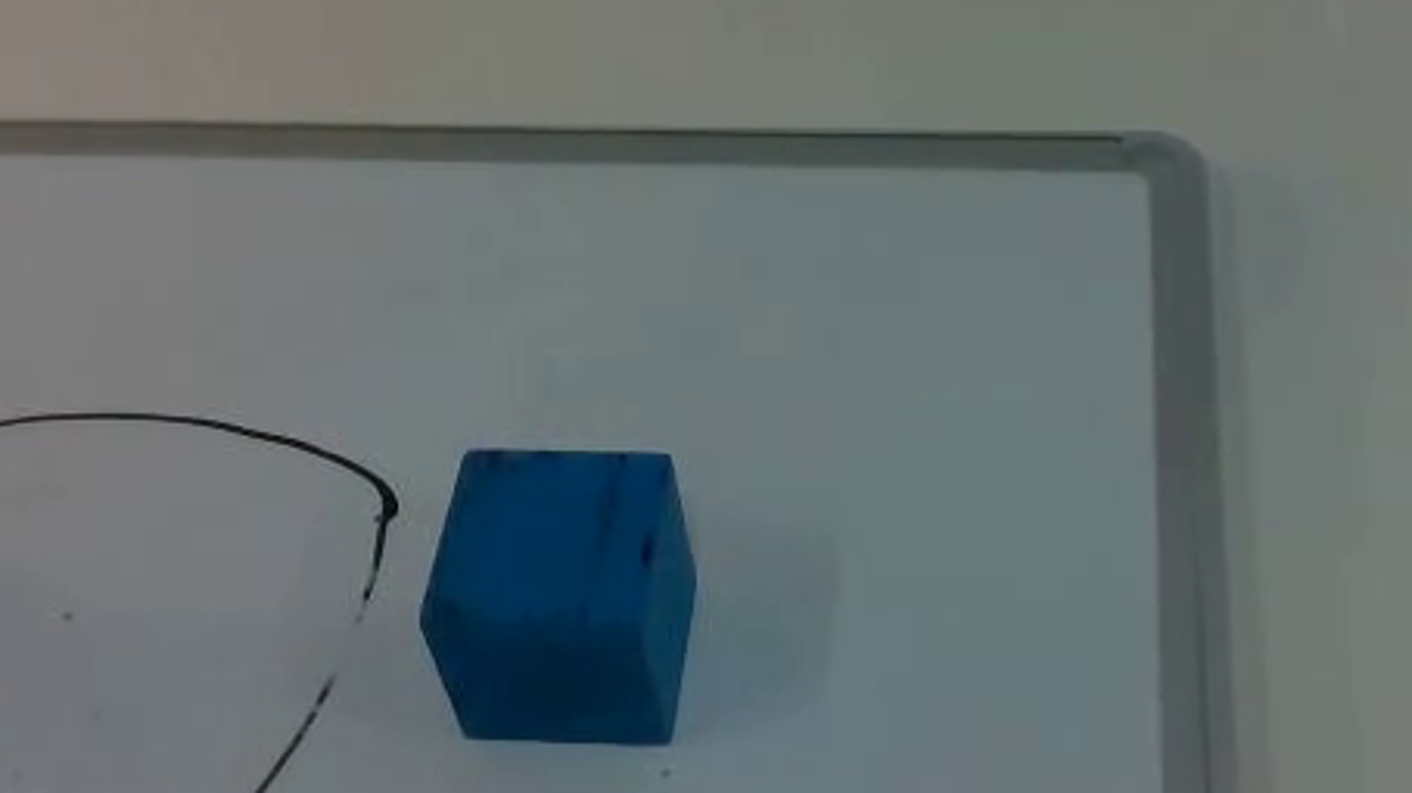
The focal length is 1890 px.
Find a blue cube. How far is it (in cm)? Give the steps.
Position in the image: (561, 595)
Opposite edges: (555, 740), (561, 451)
Span in the image = √((561 - 555)² + (740 - 451)²) = 289 px
Physical span ≈ 6.8 cm
Distance = focal length × physical span / span in the image = 1890 × 6.8 / 289 = 44.5 cm
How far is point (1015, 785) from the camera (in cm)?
43.5
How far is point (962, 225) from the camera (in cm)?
55.9
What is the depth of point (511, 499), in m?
0.43
